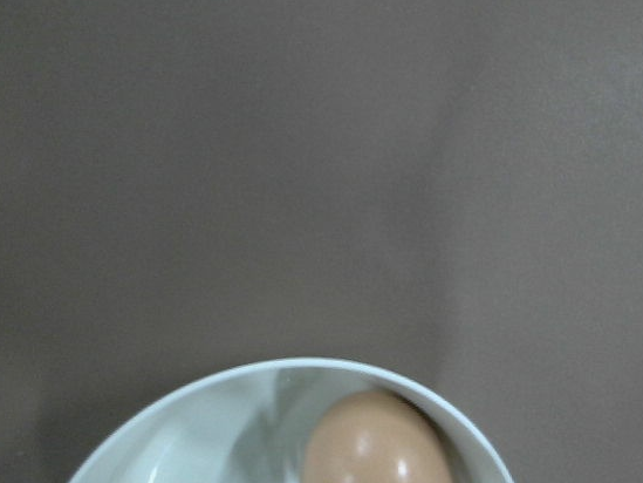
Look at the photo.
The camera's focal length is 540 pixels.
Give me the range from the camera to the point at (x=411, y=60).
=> ~17.1 cm
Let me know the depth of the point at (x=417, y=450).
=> ~13.8 cm
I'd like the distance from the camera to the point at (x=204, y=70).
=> ~16.4 cm
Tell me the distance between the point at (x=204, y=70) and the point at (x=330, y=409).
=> ~10.5 cm
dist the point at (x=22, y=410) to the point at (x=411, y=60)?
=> ~15.7 cm
